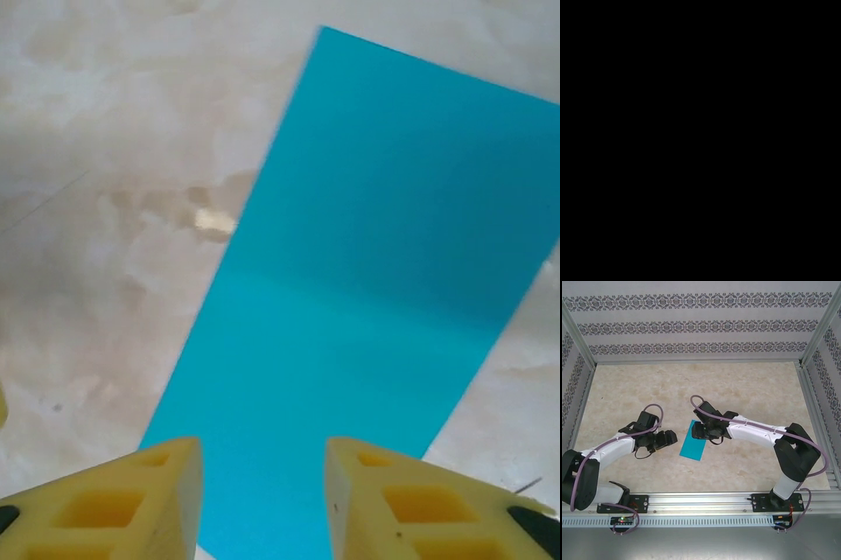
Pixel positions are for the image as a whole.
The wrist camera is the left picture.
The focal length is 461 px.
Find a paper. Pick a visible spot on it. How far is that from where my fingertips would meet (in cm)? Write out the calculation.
Where the fingertips would meet: at (264, 458), depth ≈ 9.3 cm
Paper: at (402, 269), depth ≈ 15.0 cm
Forward = object depth − fingertip depth = 15.0 − 9.3 = 5.7 cm
Right of the fingertips ≈ 4.5 cm
Down from the fingertips ≈ -4.1 cm
Total distance = √(forward² + right² + down²) = √(5.7² + 4.5² + (-4.1)²) = 8.3 cm
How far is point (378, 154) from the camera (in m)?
0.149
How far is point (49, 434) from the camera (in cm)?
21.3
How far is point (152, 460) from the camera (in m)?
0.080
